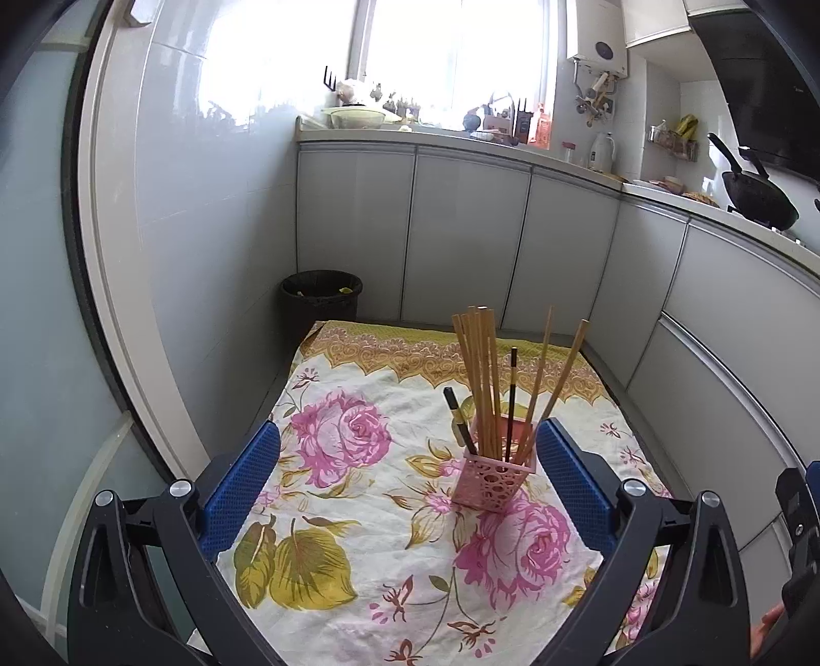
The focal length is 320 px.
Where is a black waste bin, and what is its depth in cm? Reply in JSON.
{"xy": [303, 304], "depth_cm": 83.8}
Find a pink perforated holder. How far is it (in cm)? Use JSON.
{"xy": [488, 484], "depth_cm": 31.4}
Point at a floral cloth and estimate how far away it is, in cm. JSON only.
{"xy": [354, 560], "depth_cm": 26.7}
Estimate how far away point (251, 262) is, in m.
0.727
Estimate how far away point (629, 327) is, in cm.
94.0
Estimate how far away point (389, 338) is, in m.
0.640
